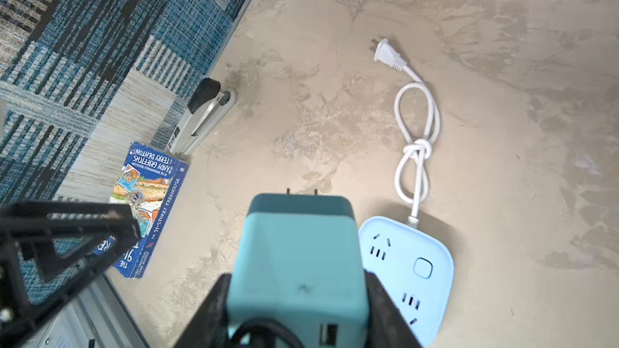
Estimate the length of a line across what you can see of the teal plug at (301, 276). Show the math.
Actual span ≈ 3.9 cm
Opposite edges: (232, 274), (365, 279)
Span in the image = √((365 - 232)² + (279 - 274)²) = 133 px
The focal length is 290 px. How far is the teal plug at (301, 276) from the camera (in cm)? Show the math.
Depth = focal length · actual span / span in the image = 290 · 3.9 / 133 = 8.5 cm
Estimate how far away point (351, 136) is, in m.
0.394
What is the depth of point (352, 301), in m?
0.078
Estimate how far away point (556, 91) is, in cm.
30.2
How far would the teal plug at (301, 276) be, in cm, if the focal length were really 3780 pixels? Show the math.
Depth = focal length · actual span / span in the image = 3780 · 3.9 / 133 = 110.8 cm
